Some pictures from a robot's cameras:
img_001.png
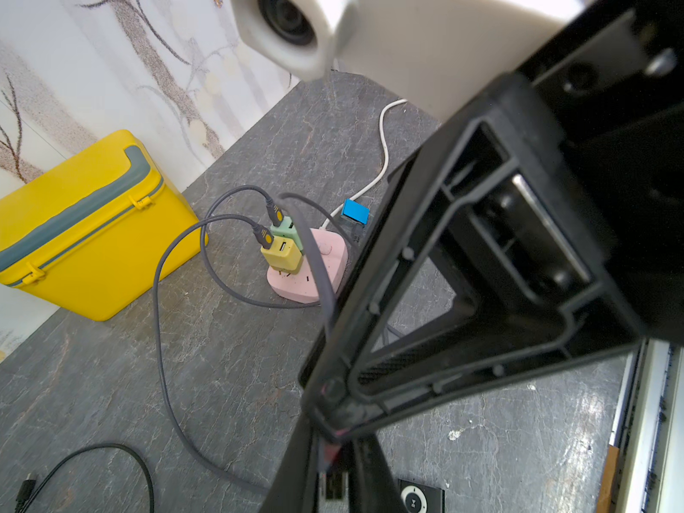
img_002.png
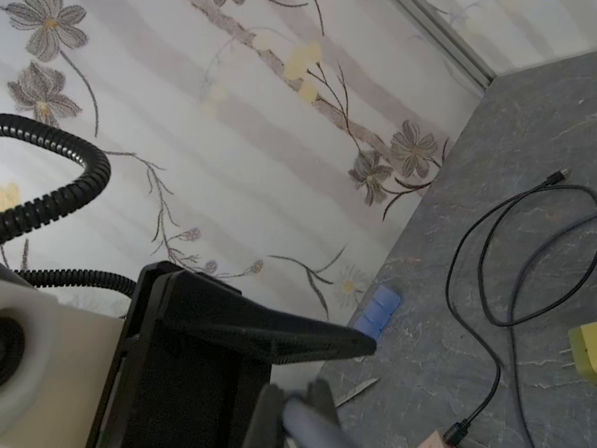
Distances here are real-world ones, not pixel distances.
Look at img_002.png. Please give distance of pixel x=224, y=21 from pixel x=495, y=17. ~47.4 cm
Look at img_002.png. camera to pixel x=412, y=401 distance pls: ~54.9 cm
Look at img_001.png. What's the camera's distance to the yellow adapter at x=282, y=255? ~34.4 cm
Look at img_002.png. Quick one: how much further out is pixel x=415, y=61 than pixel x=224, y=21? ~11.4 cm
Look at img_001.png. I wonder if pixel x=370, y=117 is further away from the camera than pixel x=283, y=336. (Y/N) Y
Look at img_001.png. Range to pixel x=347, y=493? ~7.9 cm
